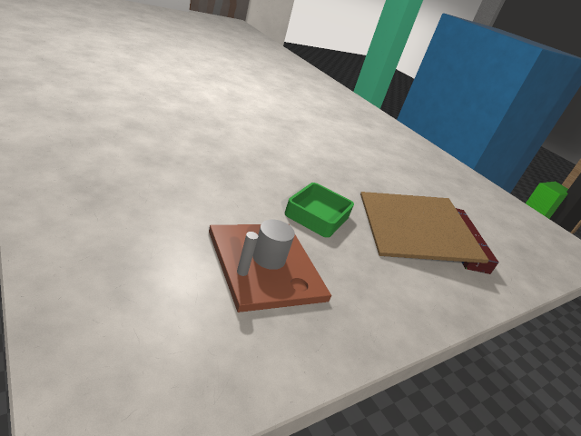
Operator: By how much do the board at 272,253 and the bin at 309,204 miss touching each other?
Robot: Approximately 2.7 centimetres.
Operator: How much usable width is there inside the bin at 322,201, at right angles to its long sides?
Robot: Approximately 6.6 centimetres.
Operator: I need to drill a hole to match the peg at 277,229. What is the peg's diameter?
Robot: Approximately 3.9 centimetres.
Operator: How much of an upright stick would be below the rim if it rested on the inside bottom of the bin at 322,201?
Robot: Approximately 2.0 centimetres.
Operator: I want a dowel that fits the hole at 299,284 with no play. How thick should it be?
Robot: Approximately 2.0 centimetres.
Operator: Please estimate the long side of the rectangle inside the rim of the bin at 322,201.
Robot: Approximately 7.7 centimetres.
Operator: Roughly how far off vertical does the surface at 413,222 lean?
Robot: Approximately 80 degrees.
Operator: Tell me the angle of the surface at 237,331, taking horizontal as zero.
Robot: Approximately 0 degrees.
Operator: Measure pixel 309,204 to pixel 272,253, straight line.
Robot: Approximately 18.0 centimetres.
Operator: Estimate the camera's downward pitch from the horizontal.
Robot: Approximately 32 degrees.
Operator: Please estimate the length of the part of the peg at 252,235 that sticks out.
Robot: Approximately 5.0 centimetres.
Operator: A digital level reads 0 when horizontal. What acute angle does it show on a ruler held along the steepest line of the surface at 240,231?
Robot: Approximately 0 degrees.
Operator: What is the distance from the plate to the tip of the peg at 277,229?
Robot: Approximately 4.1 centimetres.
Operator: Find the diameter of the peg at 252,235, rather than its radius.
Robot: Approximately 1.2 centimetres.
